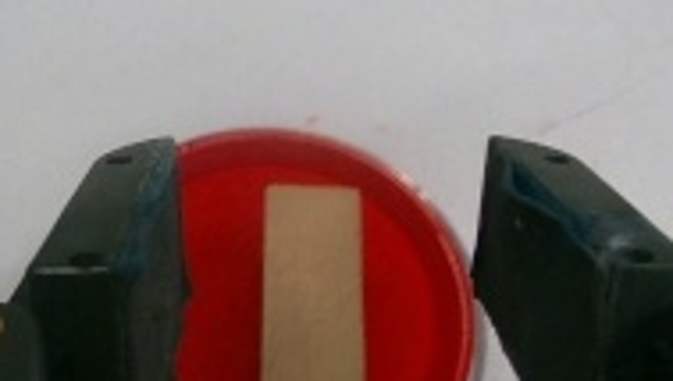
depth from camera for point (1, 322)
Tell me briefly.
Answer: The camera is 2.9 inches from point (1, 322).
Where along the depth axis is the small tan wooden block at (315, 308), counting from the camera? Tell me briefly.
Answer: I'd estimate 4.5 inches.
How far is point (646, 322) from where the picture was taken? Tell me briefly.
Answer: Around 3.1 inches.
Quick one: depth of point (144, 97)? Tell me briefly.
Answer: That's 6.9 inches.
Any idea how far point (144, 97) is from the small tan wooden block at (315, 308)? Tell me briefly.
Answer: Estimated: 3.3 inches.
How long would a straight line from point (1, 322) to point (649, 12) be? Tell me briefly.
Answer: My estimate is 7.1 inches.
